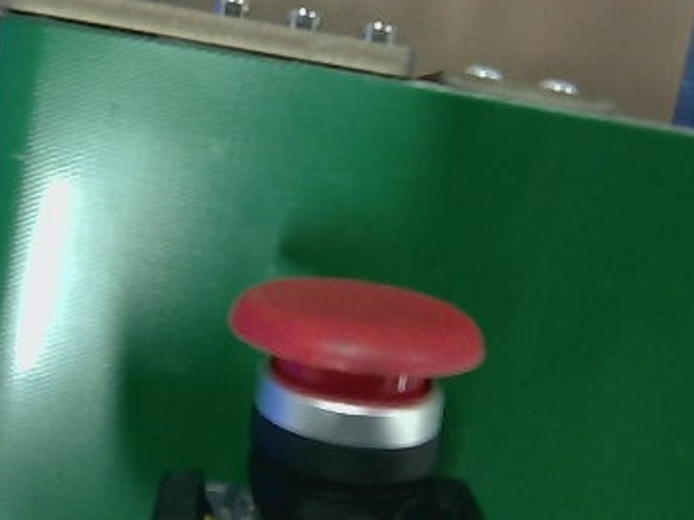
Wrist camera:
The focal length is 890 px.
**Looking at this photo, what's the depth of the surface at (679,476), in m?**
approx. 0.184 metres

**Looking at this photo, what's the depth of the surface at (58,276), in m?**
approx. 0.165 metres

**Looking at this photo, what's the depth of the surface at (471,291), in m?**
approx. 0.174 metres

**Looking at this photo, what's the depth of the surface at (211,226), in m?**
approx. 0.166 metres

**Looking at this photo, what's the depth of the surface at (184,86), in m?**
approx. 0.161 metres

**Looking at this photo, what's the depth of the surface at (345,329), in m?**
approx. 0.137 metres

